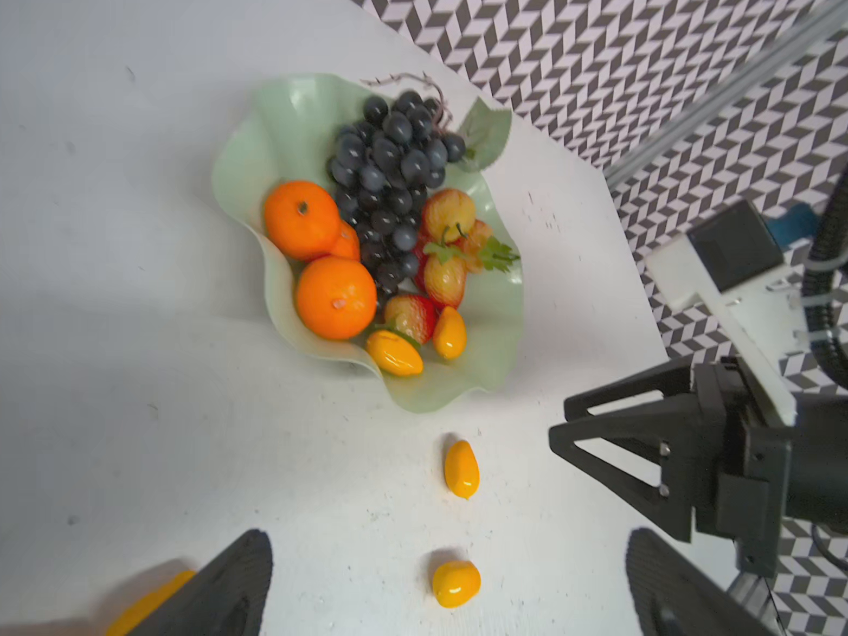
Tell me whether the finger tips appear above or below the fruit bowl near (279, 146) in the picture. below
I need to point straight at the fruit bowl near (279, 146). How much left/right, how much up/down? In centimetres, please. left by 9.0 and up by 8.1
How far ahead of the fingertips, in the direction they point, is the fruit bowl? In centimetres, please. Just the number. 18.3
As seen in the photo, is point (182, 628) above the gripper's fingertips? no
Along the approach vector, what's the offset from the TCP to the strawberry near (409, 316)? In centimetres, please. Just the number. 17.3
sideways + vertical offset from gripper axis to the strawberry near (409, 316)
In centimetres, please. left by 1.2 and down by 2.1
